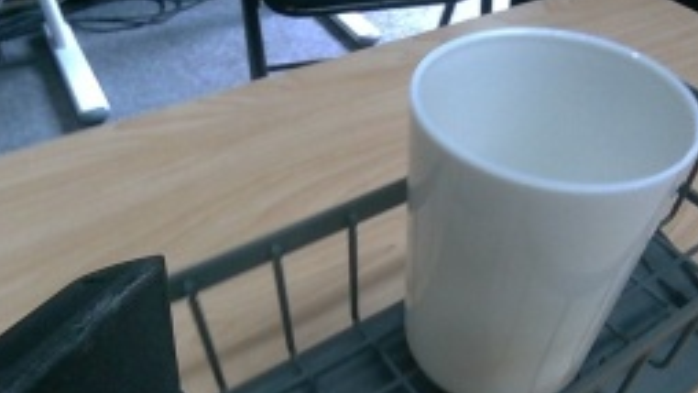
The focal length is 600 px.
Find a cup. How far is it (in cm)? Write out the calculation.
Position in the image: (556, 133)
Endpoints: (418, 363), (596, 40)
Apparent span = sqrt((596 - 418)^2 + (363 - 40)^2) = 369 px
Real span ≈ 11.3 cm
Depth = focal length * real span / apparent span = 600 * 11.3 / 369 = 18.4 cm
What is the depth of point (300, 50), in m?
1.583
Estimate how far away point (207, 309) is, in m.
0.288
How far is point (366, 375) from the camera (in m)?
0.222
